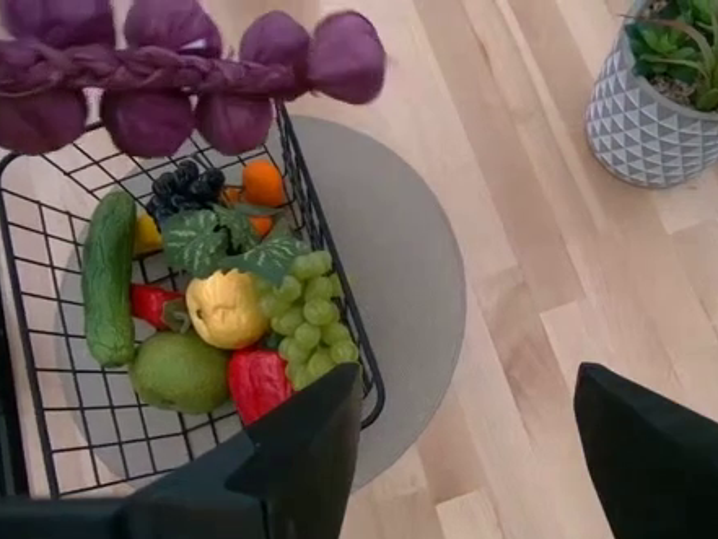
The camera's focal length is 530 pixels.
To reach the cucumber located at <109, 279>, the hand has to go left.
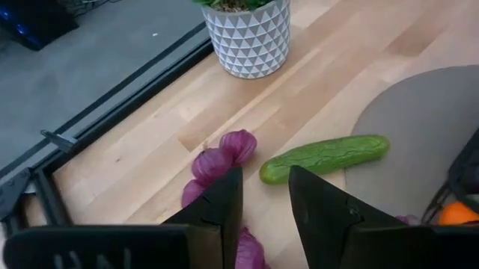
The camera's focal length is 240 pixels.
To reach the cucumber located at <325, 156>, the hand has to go right.
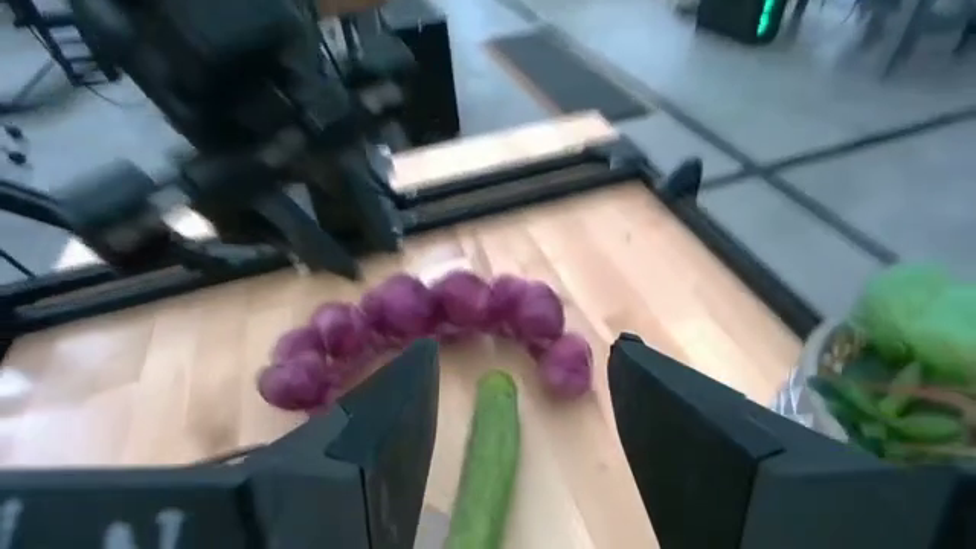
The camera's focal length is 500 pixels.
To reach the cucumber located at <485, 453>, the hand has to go left.
